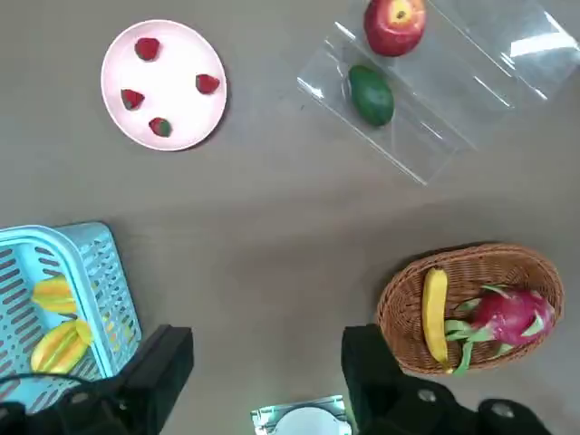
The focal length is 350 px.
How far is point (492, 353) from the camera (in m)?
0.670
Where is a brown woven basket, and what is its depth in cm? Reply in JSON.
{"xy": [496, 263], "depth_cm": 65.4}
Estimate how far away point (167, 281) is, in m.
0.662
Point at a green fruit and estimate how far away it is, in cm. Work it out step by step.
Position in the image: (372, 95)
Edge pixels: (351, 67), (388, 121)
Apparent span = √((388 − 351)² + (121 − 67)²) = 65 px
Real span ≈ 9.8 cm
Depth = focal length × real span ÷ apparent span = 350 × 9.8 ÷ 65 = 52.8 cm
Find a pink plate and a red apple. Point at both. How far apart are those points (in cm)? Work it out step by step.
Pink plate: at (166, 79), depth ≈ 56.8 cm
Red apple: at (393, 22), depth ≈ 42.2 cm
Difference across the image ≈ 32.9 cm
Depth difference = 56.8 − 42.2 = 14.6 cm
Straight-line distance = √(difference across the image² + depth difference²) = √(32.9² + 14.6²) = 36.0 cm
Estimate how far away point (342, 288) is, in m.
0.680
